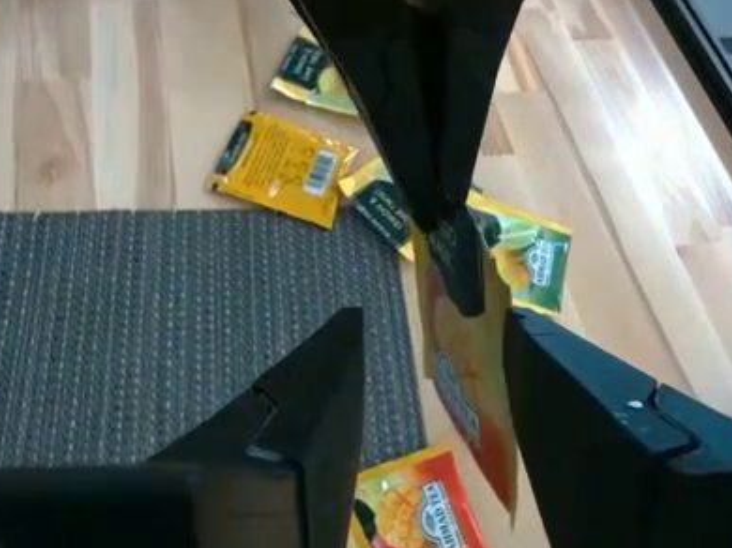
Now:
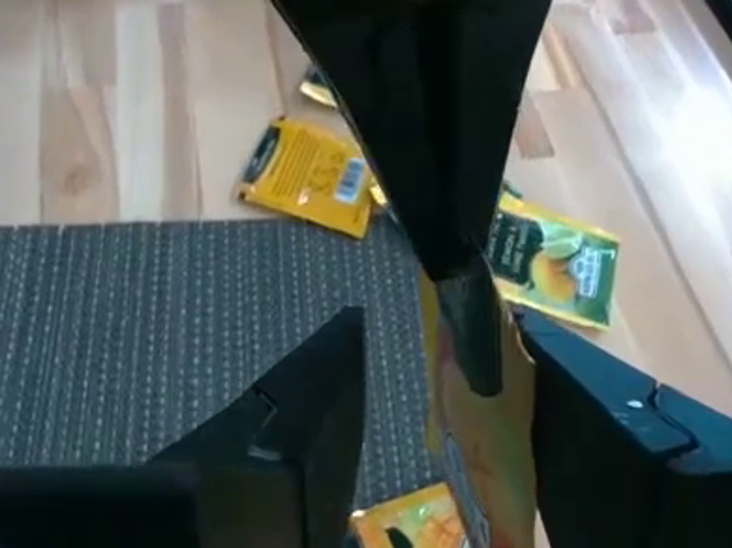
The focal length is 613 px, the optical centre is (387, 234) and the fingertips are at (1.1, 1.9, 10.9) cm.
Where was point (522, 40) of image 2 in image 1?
[496, 46]
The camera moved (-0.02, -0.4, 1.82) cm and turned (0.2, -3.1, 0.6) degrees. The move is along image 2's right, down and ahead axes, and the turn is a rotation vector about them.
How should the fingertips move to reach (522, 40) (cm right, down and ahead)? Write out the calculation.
In image 1: (496, 46)
Lens distortion: small
Without the rotation = (496, 46) rotated by (-0.2, 3.1, -0.6) degrees = (528, 45)
Disparity in x = 528 - 522 = 6 px, too small to triangulate
Depth by eye ~ 9.3 cm
Right of the camera = (x - centre x) * depth / focal length = (522 - 387) * 9.3 / 613 = 2.0 cm
Down from the camera = (y - centre y) * depth / focal length = (40 - 234) * 9.3 / 613 = -2.9 cm
Offset = (right, down, depth) - fingertips = (2.0, -2.9, 9.3) - (1.1, 1.9, 10.9) = (0.9, -4.8, -1.6) cm
Is that point where the fingertips would close? no
